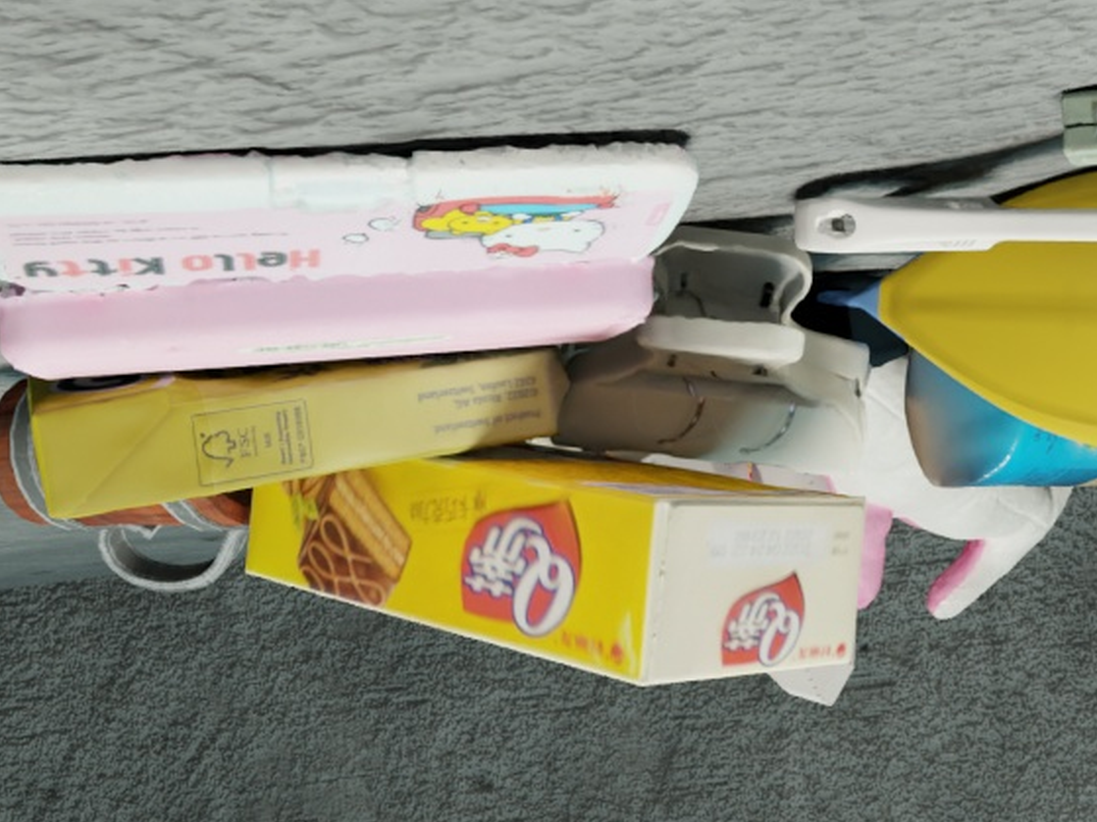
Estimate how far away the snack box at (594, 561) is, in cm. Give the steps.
Edges: (250, 518), (856, 604)
True span ≈ 23.0 cm
Apparent span = √((856 − 250)² + (604 − 518)²) = 612 px
Focal length ≈ 1800 px
Distance = focal length × true span ÷ apparent span = 1800 × 23.0 ÷ 612 = 67.6 cm
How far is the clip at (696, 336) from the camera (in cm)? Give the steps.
Edges: (567, 364), (862, 401)
True span ≈ 11.3 cm
Apparent span = √((862 − 567)² + (401 − 364)²) = 297 px
Distance = focal length × true span ÷ apparent span = 1800 × 11.3 ÷ 297 = 68.5 cm
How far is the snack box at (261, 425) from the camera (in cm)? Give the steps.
Edges: (31, 449), (558, 415)
True span ≈ 19.2 cm
Apparent span = √((558 − 31)² + (449 − 415)²) = 528 px
Distance = focal length × true span ÷ apparent span = 1800 × 19.2 ÷ 528 = 65.5 cm
